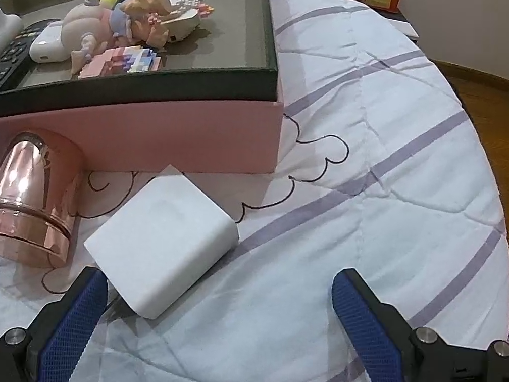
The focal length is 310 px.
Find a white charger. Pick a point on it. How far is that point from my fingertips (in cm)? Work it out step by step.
Where the fingertips would meet: pixel (220, 275), depth ~ 12.9 cm
White charger: pixel (163, 240), depth ~ 11.1 cm
Ahead = object depth - fingertip depth = 11.1 - 12.9 = -1.8 cm
Right of the fingertips ~ -2.1 cm
Down from the fingertips ~ -1.8 cm
Total distance = sqrt(ahead**2 + right**2 + down**2) = sqrt((-1.8)**2 + (-2.1)**2 + (-1.8)**2) = 3.3 cm
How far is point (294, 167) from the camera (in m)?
0.14
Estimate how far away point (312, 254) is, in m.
0.12
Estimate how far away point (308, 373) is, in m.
0.10
